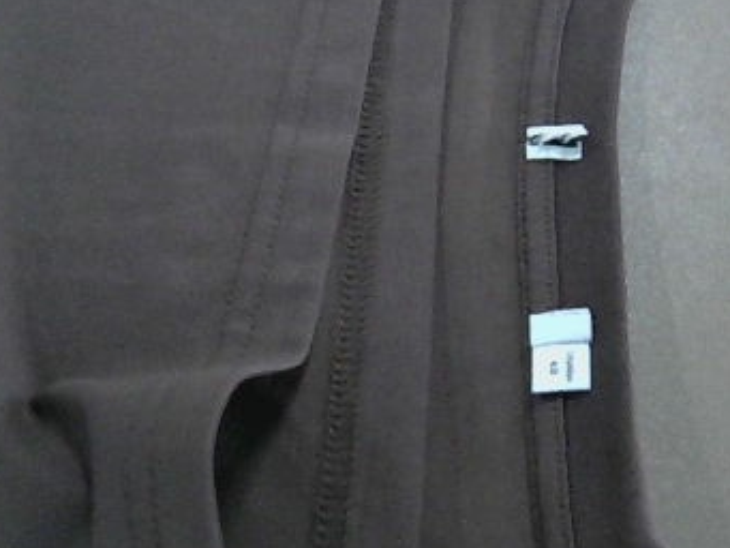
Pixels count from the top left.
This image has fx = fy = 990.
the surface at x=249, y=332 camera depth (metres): 0.218
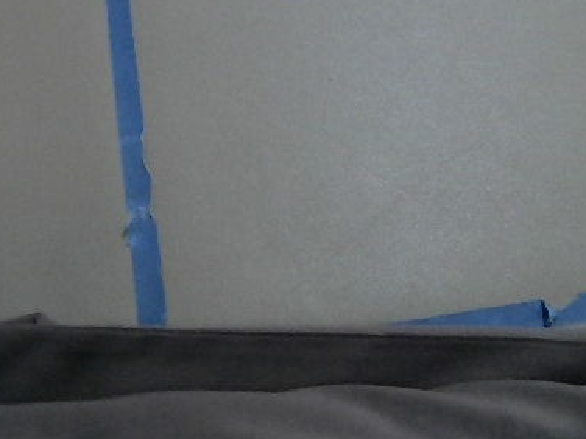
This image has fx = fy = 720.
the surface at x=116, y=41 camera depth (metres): 0.317
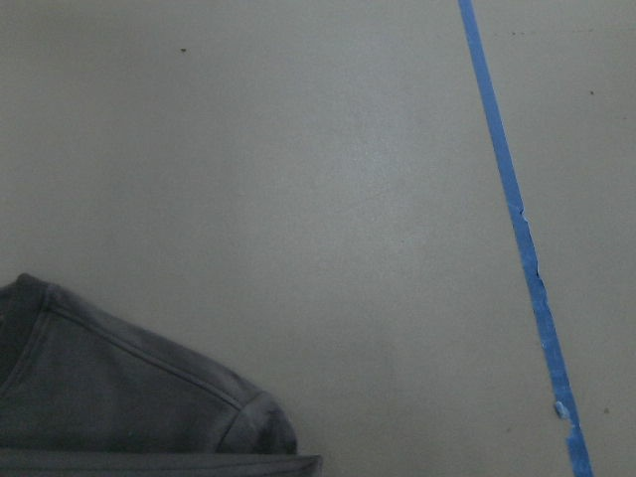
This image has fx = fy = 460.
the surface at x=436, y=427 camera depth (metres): 0.249
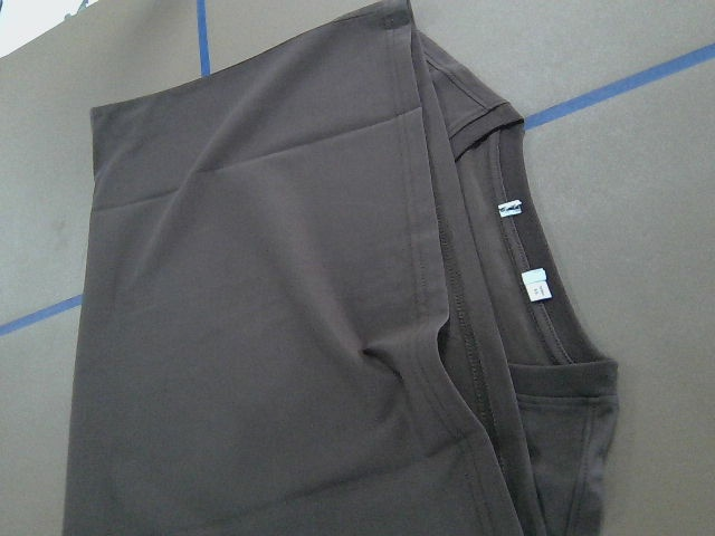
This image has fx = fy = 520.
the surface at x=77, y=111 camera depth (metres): 0.560
